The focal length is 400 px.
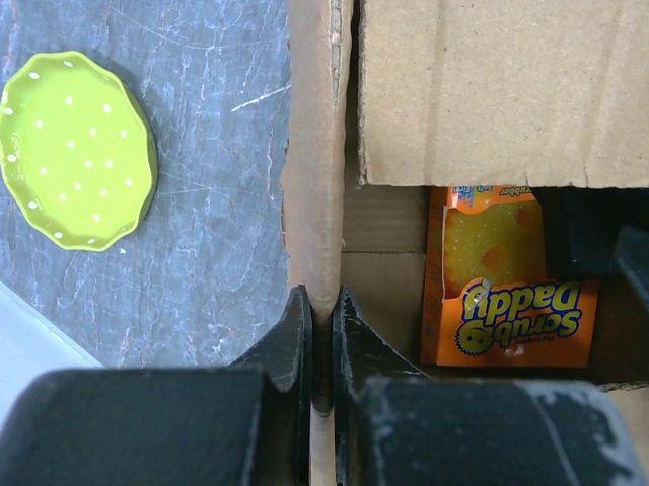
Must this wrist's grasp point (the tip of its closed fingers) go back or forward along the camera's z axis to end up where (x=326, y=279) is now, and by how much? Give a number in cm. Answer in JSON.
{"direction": "back", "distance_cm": 3.6}

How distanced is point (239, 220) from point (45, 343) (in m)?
0.341

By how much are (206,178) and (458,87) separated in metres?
0.323

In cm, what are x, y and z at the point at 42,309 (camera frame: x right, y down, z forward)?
(-35.9, 8.0, 48.9)

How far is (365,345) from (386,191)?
197 mm

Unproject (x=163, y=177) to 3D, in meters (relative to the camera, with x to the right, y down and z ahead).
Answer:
(-0.167, -0.067, 0.396)

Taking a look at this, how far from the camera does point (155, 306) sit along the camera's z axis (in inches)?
17.16

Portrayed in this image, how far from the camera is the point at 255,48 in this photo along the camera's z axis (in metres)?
0.341

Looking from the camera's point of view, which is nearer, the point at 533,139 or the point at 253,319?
the point at 533,139

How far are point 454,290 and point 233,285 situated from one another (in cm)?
23.4

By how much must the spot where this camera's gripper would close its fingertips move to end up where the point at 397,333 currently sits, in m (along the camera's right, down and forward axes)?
(0.049, 0.045, 0.133)

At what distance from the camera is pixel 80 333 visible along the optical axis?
0.479 m

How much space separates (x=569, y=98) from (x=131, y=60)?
400mm

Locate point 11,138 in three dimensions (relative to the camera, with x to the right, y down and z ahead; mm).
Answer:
(-340, -114, 418)

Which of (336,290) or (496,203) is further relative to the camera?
(496,203)

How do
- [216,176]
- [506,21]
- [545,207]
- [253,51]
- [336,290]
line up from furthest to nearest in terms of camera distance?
[216,176] > [253,51] > [545,207] > [336,290] > [506,21]

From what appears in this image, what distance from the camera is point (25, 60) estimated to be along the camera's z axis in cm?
41.2

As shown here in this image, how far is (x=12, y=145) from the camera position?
420 mm

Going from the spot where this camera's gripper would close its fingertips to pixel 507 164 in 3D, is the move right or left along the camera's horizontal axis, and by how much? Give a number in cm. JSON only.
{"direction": "right", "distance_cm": 4.9}

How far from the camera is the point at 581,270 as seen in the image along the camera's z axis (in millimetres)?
216

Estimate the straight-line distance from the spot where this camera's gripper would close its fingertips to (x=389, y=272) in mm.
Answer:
135

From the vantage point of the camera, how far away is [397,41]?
96 millimetres

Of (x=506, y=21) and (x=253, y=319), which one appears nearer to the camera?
(x=506, y=21)

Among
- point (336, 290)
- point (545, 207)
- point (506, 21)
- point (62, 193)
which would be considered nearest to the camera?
point (506, 21)

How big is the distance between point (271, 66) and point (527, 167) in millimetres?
290

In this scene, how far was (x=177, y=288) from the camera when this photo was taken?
42.2cm

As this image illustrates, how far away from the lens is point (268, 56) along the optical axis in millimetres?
340
